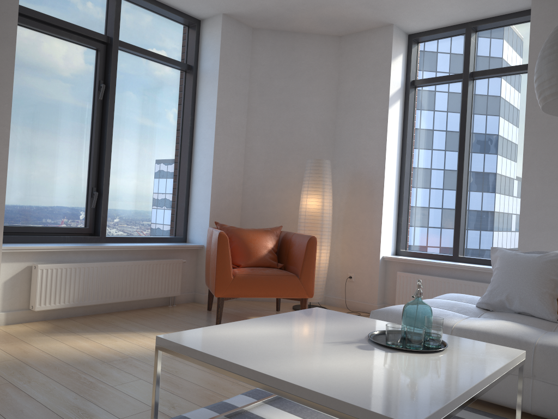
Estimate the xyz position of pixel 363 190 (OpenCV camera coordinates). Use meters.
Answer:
(0.89, -0.21, 5.13)

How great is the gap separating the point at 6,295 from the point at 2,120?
130 cm

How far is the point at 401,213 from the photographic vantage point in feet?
17.1

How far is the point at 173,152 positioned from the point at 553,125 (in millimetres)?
3593

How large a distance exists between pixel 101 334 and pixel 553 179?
3773 mm

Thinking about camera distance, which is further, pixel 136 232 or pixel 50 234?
pixel 136 232

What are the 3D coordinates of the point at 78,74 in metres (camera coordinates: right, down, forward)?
(-1.80, -1.21, 4.34)

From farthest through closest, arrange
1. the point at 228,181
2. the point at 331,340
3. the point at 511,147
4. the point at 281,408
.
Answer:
the point at 228,181, the point at 511,147, the point at 281,408, the point at 331,340

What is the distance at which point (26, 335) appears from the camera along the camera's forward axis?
341cm

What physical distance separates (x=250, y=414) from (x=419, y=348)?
87cm

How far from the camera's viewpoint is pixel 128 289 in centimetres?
432

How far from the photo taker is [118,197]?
4.68 m

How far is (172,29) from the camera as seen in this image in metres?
5.09

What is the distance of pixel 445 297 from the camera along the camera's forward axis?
3.56 m

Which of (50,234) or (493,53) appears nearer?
(50,234)

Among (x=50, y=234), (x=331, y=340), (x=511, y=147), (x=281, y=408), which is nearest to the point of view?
(x=331, y=340)

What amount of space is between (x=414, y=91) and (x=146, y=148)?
293cm

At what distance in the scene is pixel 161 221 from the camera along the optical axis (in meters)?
5.07

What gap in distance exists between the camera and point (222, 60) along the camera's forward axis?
501cm

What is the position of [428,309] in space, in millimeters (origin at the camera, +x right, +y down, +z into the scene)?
(644, 428, 2080)

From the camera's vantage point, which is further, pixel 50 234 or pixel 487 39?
pixel 487 39

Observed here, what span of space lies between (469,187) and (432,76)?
1276 millimetres

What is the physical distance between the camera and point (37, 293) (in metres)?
3.72
